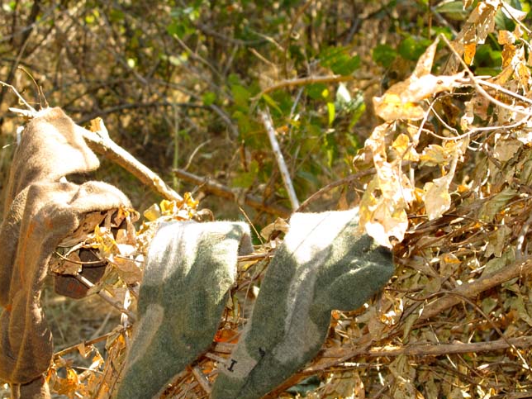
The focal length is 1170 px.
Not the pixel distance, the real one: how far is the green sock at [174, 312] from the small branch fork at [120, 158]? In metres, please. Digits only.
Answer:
0.39
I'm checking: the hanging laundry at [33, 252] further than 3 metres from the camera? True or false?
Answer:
False.
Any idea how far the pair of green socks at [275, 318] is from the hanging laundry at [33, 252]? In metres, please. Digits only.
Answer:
0.30
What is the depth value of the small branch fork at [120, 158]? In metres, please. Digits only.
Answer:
1.56
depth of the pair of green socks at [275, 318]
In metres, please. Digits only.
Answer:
1.19
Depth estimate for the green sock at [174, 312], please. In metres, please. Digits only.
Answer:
1.23
